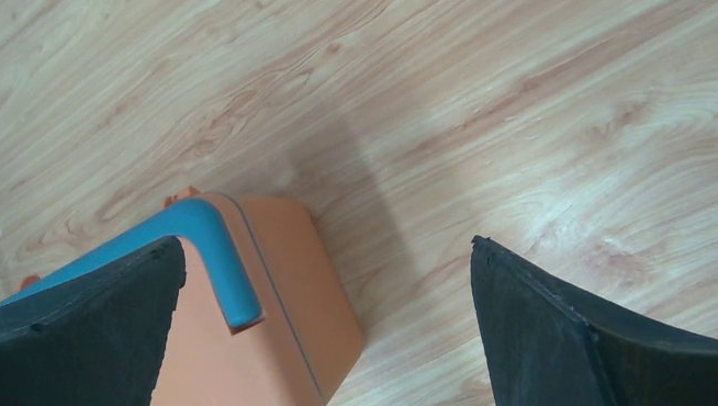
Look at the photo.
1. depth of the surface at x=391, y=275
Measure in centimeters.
38.7 centimeters
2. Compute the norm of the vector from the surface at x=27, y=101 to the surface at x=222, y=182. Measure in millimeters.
252 millimeters
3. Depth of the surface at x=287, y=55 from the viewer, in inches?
16.0 inches
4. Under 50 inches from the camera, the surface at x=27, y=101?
Yes
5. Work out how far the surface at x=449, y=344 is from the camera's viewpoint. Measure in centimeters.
37.6 centimeters
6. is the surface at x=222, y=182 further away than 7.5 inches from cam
Yes
